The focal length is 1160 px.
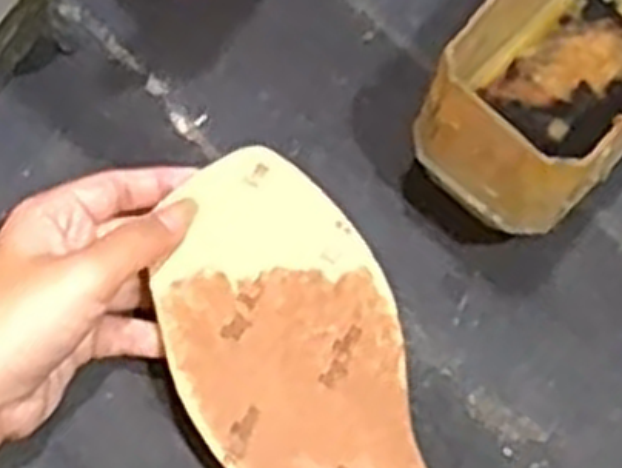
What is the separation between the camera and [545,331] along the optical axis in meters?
0.493

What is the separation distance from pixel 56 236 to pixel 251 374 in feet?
0.280

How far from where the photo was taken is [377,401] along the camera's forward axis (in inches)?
16.43

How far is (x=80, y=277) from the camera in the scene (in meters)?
0.391

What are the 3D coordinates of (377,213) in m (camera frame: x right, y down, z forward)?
(0.029, -0.009, 0.516)

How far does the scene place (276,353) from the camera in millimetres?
417

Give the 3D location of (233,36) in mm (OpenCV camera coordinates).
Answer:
(-36, -89, 539)

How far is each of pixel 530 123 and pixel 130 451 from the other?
0.709ft

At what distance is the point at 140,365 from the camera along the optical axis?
438 mm

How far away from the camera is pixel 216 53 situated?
0.541m

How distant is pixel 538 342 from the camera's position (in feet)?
1.617

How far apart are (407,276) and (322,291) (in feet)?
0.274

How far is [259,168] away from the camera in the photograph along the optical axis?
1.478 feet

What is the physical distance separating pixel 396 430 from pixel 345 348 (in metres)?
0.035

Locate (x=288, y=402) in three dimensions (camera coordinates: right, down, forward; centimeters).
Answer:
(-0.8, 6.0, 41.0)

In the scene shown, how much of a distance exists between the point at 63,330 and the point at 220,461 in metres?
0.072

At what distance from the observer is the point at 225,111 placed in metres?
0.536

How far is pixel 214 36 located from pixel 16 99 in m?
0.099
